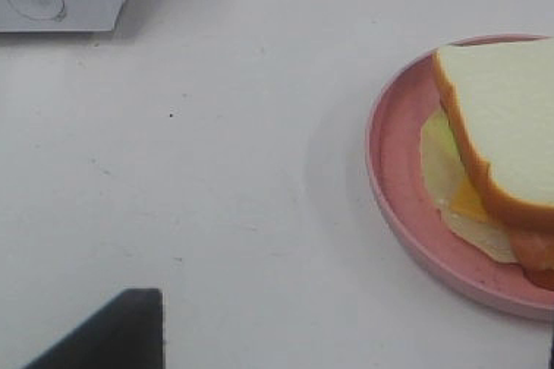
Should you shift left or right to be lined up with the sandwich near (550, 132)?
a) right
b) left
a
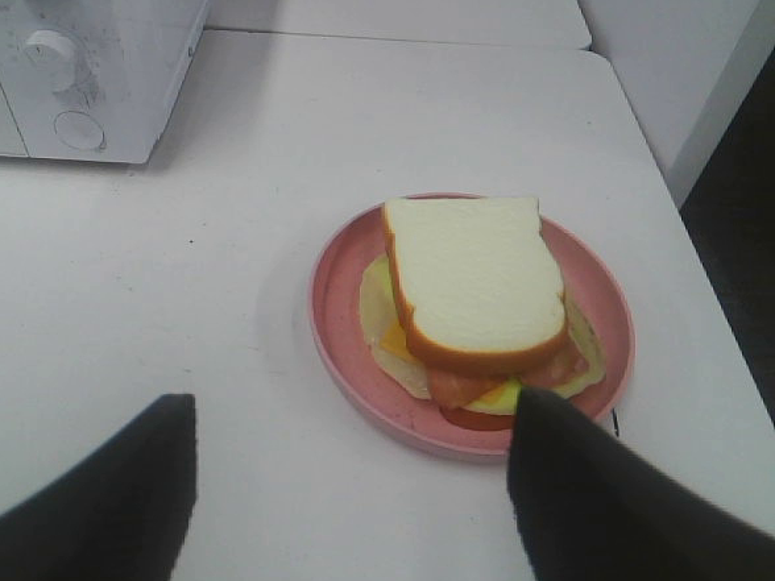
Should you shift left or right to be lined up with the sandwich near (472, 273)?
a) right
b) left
a
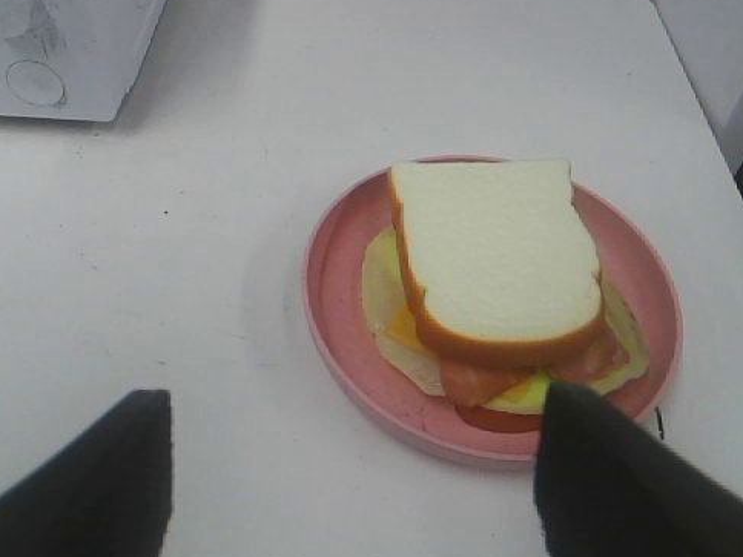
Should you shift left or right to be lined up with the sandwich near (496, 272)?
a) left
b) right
b
